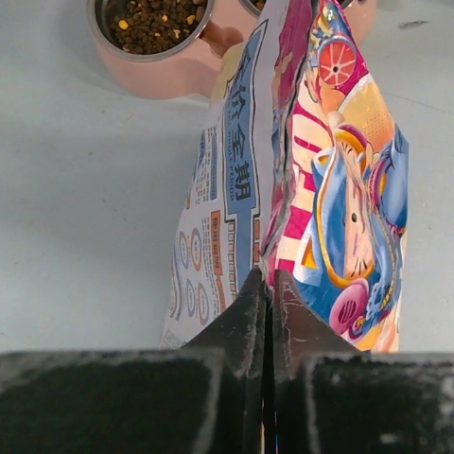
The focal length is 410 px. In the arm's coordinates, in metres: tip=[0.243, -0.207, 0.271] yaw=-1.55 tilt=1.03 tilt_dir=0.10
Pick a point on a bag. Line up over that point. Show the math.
Bag: at (298, 202)
Spot straight below the gripper: (306, 282)
Gap right in the image: about 0.010 m
Gap up in the image: about 0.028 m
Image right, in the arm's axes = (cos(yaw), sin(yaw)) = (cos(-1.55), sin(-1.55)) = (0.021, -1.000)
Image up, in the arm's axes = (-sin(yaw), cos(yaw)) = (1.000, 0.021)
Move = gap right * image right + gap up * image up = 0.010 * (0.021, -1.000) + 0.028 * (1.000, 0.021) = (0.028, -0.009) m
Goal = tip + move = (0.243, -0.207) + (0.028, -0.009) = (0.271, -0.216) m
Length of the move = sqrt(0.028^2 + (-0.009)^2) = 0.029 m
Lined up before the move (within 0.02 m)? 0.029 >= 0.02, so no
